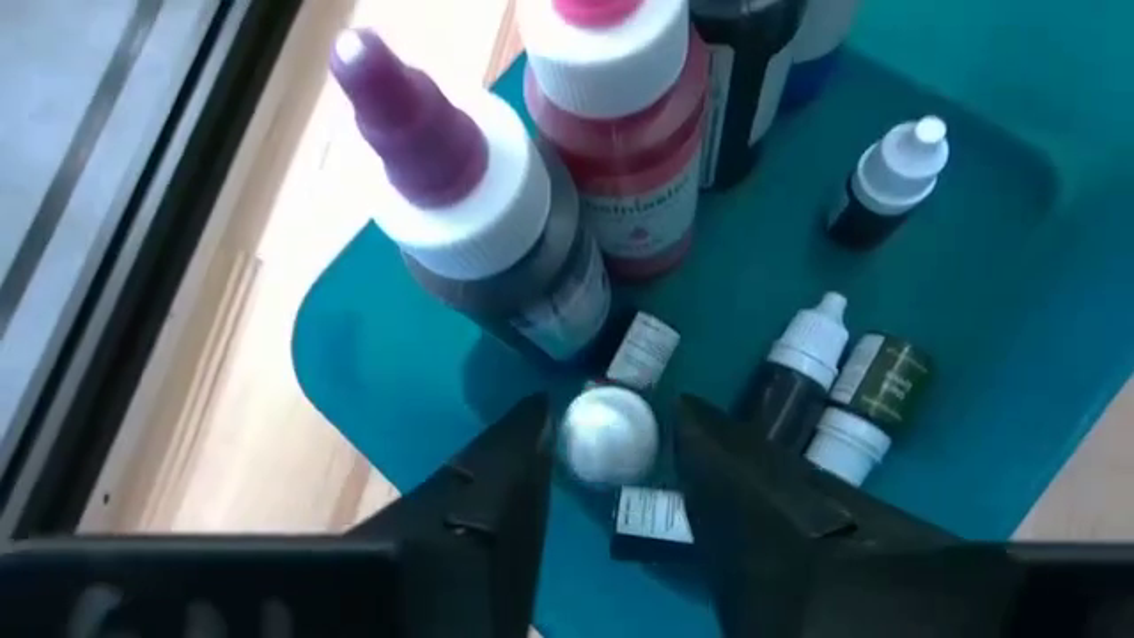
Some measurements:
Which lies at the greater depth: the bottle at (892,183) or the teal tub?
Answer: The teal tub.
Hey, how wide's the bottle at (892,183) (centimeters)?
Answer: Approximately 1.8 cm.
